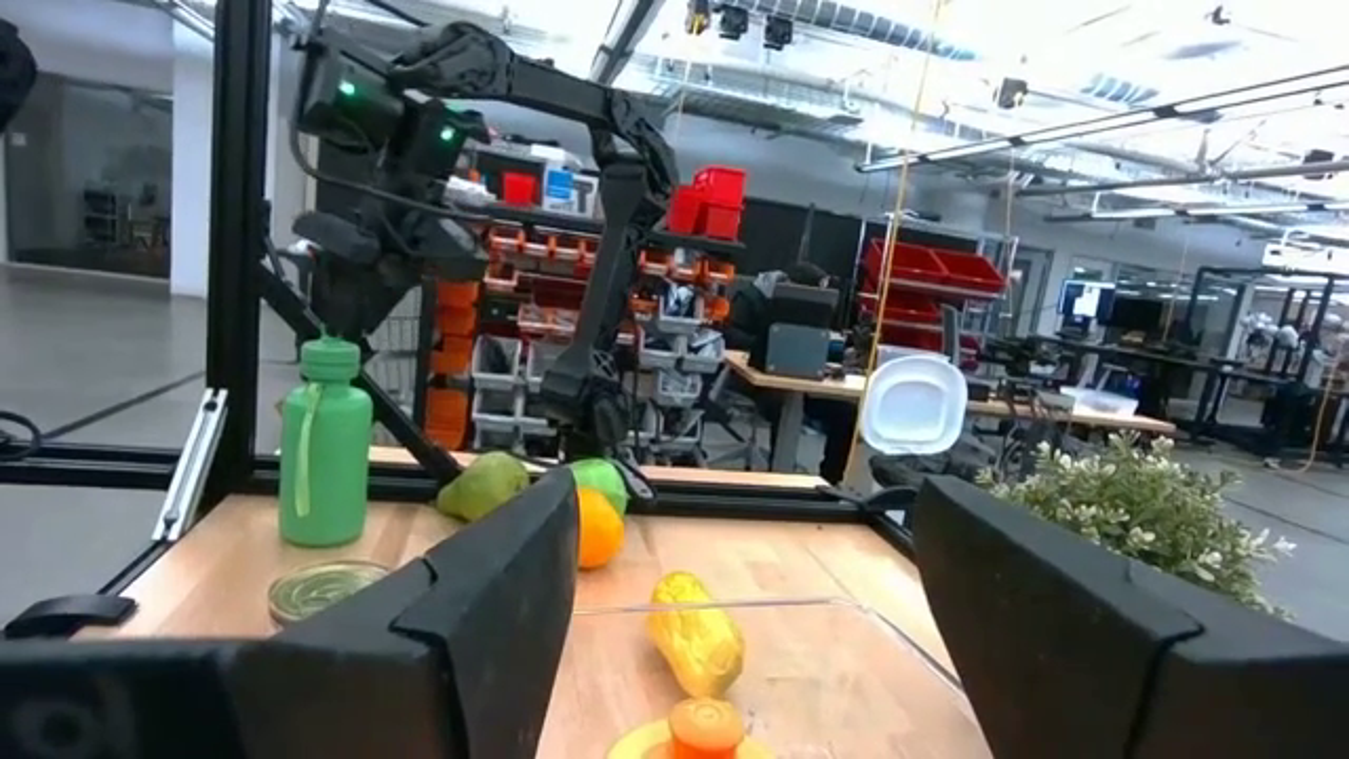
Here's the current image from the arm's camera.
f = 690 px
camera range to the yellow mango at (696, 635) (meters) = 0.477
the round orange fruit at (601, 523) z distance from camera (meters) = 0.629
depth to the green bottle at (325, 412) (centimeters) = 57.5
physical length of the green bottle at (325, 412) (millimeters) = 182
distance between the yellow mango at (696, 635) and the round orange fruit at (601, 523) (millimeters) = 179
